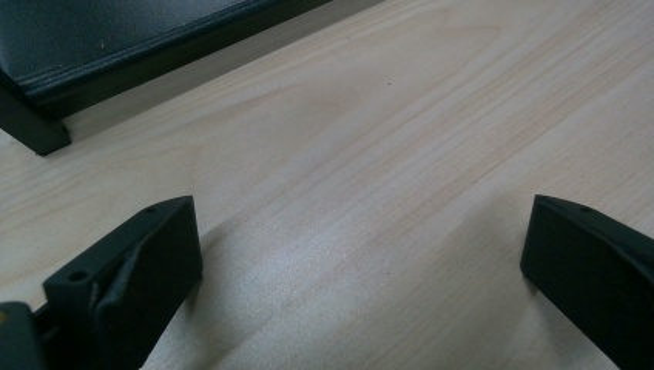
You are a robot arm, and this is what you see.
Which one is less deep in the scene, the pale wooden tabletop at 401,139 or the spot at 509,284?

the spot at 509,284

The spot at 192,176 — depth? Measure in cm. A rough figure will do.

13 cm

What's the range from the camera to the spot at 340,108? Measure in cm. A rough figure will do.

15 cm

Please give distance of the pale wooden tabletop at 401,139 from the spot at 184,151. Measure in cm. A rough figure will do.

9 cm

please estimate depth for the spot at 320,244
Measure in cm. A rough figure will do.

12 cm

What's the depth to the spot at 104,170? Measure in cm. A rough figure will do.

14 cm

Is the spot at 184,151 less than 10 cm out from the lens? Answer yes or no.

no

